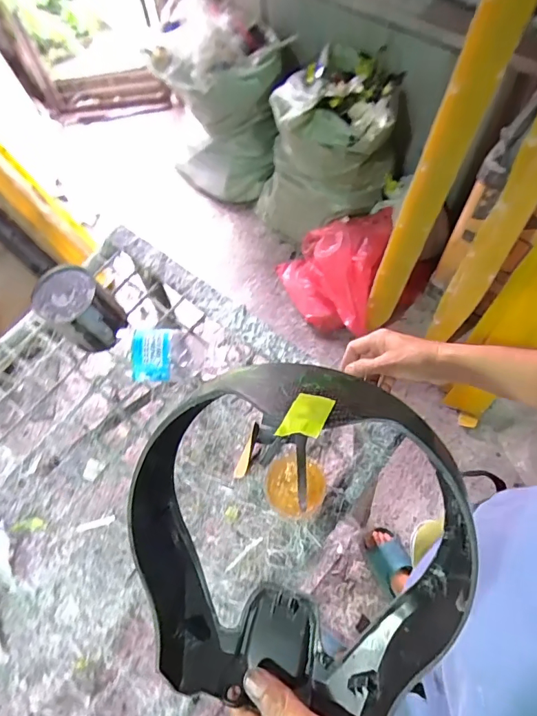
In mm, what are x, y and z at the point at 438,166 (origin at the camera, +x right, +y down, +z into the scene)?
(430, -484, 1129)

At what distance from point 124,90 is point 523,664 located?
2406mm

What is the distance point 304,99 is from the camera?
4.120 ft

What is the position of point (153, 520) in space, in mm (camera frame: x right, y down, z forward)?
(-83, 117, 323)

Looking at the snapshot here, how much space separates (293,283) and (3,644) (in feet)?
4.206

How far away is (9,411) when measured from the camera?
2.325ft

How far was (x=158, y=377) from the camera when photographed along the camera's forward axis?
2.111 feet

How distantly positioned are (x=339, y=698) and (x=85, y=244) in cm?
162.4

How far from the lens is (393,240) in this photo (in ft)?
3.969

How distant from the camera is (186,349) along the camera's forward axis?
0.696 m

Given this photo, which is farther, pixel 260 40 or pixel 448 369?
pixel 260 40

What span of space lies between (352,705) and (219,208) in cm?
176.1

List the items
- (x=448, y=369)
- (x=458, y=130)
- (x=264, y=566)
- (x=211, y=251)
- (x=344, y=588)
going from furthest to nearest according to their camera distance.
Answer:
1. (x=211, y=251)
2. (x=344, y=588)
3. (x=458, y=130)
4. (x=264, y=566)
5. (x=448, y=369)

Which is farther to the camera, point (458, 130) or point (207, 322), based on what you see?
point (458, 130)

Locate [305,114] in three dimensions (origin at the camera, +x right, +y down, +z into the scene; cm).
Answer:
(9.9, -65.4, 119.7)

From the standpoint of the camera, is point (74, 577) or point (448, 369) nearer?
point (448, 369)

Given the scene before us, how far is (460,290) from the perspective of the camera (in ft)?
4.142

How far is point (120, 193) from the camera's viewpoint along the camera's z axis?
1.981 metres

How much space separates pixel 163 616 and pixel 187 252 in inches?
64.22

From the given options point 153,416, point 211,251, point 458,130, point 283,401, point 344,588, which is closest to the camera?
point 283,401

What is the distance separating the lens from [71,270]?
65.5cm

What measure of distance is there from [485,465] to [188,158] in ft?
5.266

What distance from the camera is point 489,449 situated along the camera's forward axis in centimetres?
135.2
